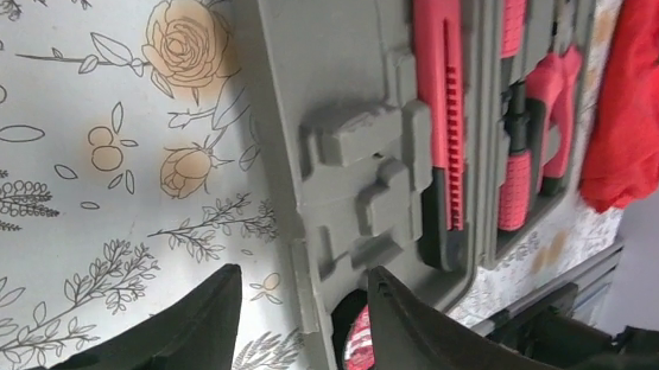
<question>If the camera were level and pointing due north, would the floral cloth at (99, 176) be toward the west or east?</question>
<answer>West.</answer>
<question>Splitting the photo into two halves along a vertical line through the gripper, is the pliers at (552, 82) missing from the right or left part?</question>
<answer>Left.</answer>
